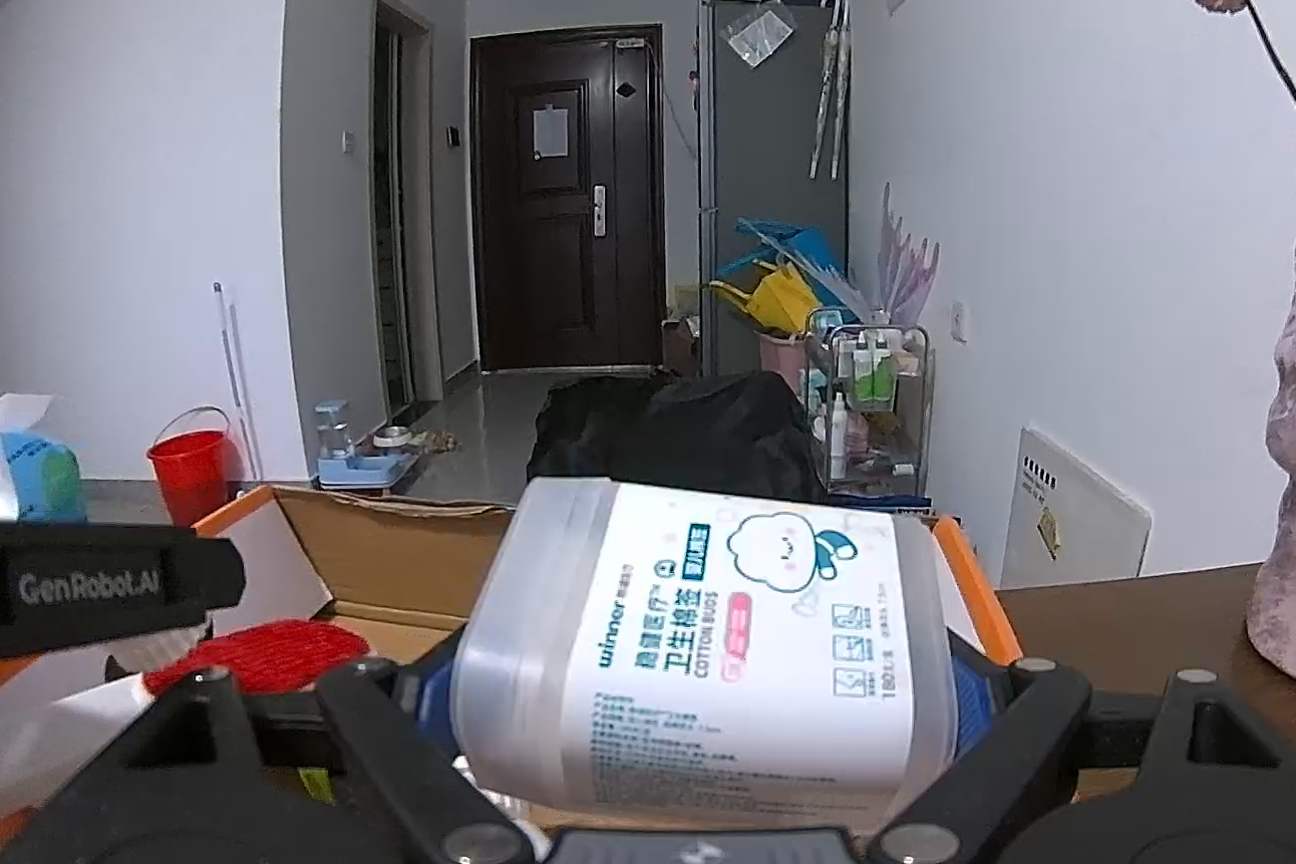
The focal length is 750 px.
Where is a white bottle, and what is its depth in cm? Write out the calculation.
Pixel: (839, 410)
Opposite edges: (836, 481), (839, 393)
Size in pixels = sqrt((839 - 836)**2 + (481 - 393)**2) = 88 px
Actual size ~ 22.5 cm
Distance = focal length * actual size / size in pixels = 750 * 22.5 / 88 = 191.8 cm
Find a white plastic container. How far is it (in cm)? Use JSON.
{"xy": [665, 655], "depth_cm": 10.8}
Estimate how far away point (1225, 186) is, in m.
0.659
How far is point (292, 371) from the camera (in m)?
2.340
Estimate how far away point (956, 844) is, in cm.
5.6
